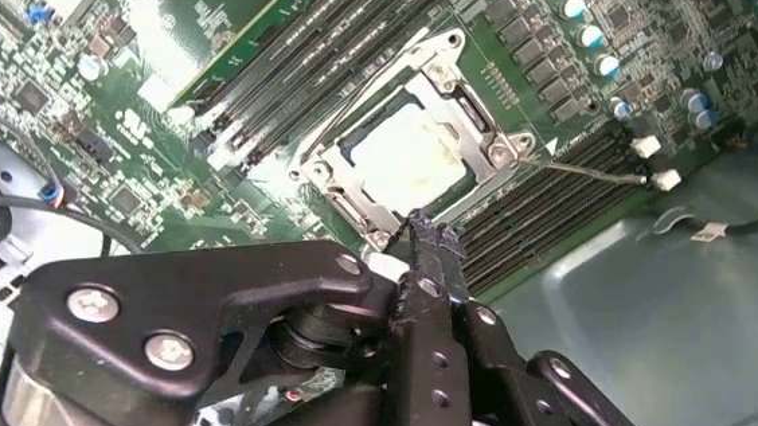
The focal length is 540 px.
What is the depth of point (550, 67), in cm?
22.4
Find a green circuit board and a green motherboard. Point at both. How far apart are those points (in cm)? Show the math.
Green circuit board: pixel (112, 89), depth ≈ 23.6 cm
Green motherboard: pixel (312, 54), depth ≈ 22.5 cm
Offset across the image ≈ 9.2 cm
Depth offset = 23.6 - 22.5 = 1.1 cm
Straight-line distance = √(offset across the image² + depth offset²) = √(9.2² + 1.1²) = 9.3 cm
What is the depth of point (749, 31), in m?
0.222
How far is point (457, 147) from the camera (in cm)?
24.0
